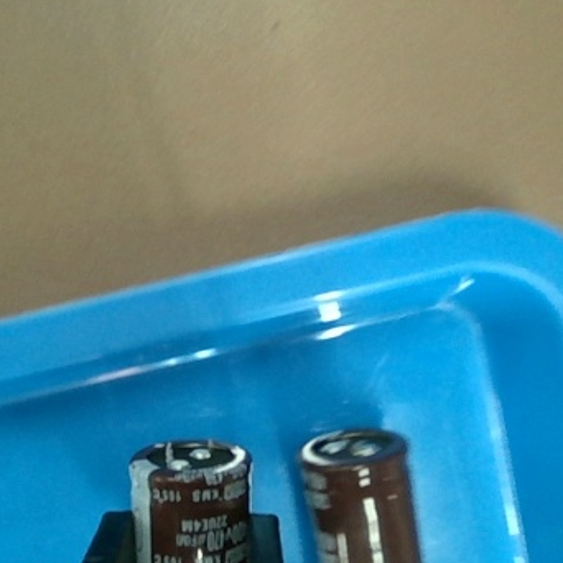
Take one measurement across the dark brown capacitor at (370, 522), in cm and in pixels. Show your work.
True span ≈ 2.5 cm
Edge pixels: (316, 531), (413, 515)
Apparent span = √((413 - 316)² + (531 - 515)²) = 98 px
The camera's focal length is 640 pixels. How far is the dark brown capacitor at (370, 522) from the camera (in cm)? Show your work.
Depth = focal length · true span / apparent span = 640 · 2.5 / 98 = 16.3 cm
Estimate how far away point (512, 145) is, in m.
0.176
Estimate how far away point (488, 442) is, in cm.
18.5
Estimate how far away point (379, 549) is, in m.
0.161
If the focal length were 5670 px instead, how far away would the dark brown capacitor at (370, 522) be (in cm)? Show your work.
Depth = focal length · true span / apparent span = 5670 · 2.5 / 98 = 144.6 cm
